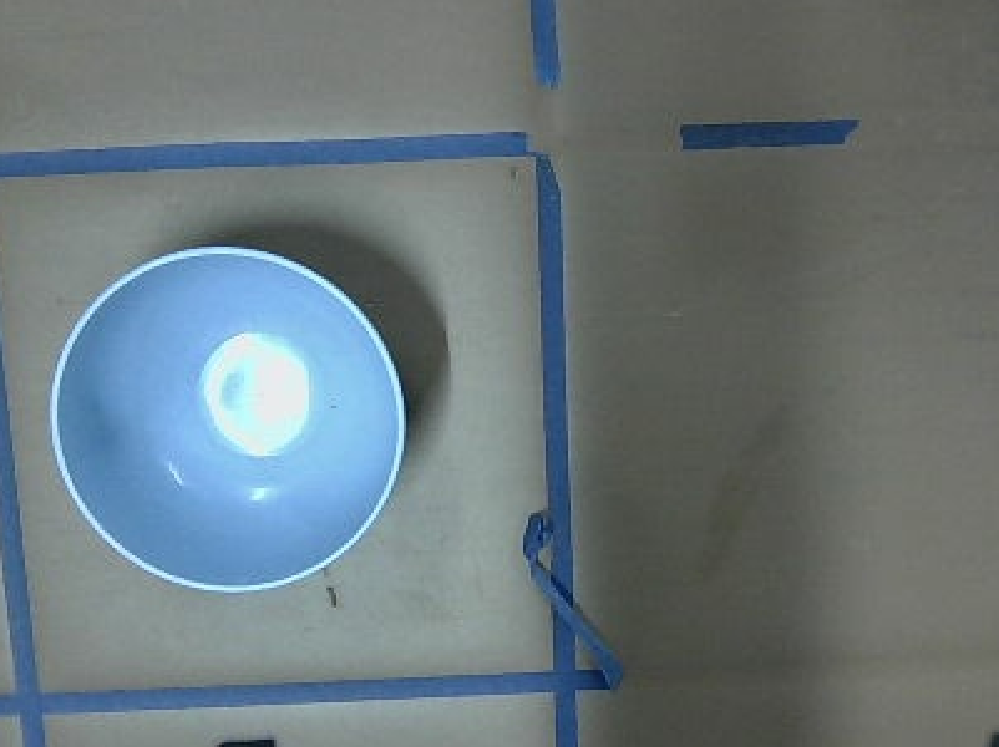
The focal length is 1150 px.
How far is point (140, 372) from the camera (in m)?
0.478
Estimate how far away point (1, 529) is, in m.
0.506
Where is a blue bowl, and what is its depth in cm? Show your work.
Location: (225, 419)
Edges: (102, 293), (352, 543)
Size in pixels = sqrt((352 - 102)**2 + (543 - 293)**2) = 354 px
True size ~ 13.9 cm
Depth = focal length * true size / size in pixels = 1150 * 13.9 / 354 = 45.2 cm
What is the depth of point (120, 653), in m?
0.516
